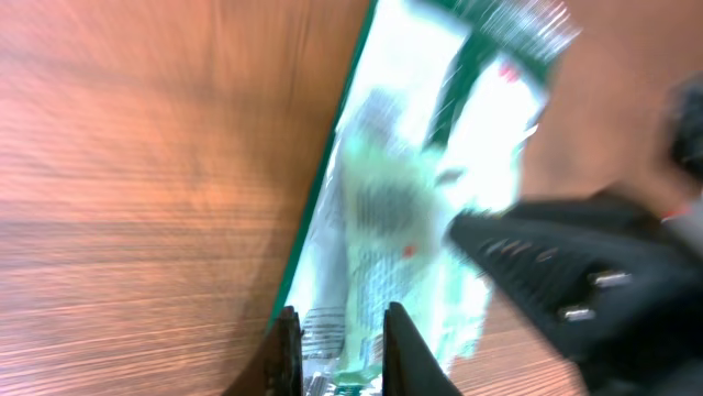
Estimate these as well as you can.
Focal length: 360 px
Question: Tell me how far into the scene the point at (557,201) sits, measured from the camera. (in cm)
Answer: 16.5 centimeters

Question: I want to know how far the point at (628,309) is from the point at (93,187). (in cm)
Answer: 21.1 centimeters

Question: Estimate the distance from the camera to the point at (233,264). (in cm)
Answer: 16.3 centimeters

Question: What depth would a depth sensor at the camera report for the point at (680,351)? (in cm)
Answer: 13.5 centimeters

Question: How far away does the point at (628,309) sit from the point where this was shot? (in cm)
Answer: 13.9 centimeters

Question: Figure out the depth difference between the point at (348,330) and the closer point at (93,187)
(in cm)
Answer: 6.2 centimeters

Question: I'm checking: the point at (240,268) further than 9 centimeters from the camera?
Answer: yes

